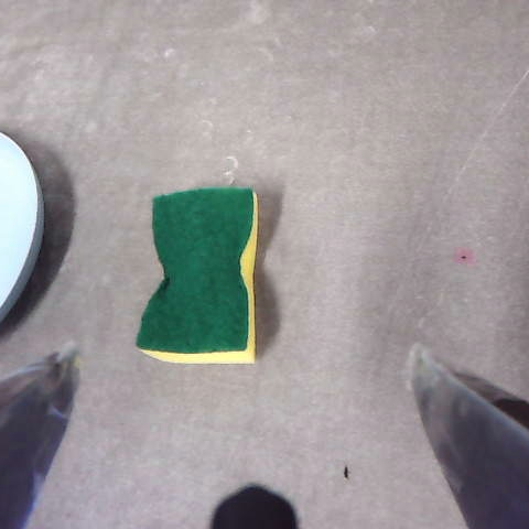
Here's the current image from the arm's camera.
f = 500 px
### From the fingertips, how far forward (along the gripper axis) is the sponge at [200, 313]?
13.2 centimeters.

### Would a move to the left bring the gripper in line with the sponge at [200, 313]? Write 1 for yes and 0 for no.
1

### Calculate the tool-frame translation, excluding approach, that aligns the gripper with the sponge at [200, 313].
2.6 centimeters left and 5.4 centimeters down.

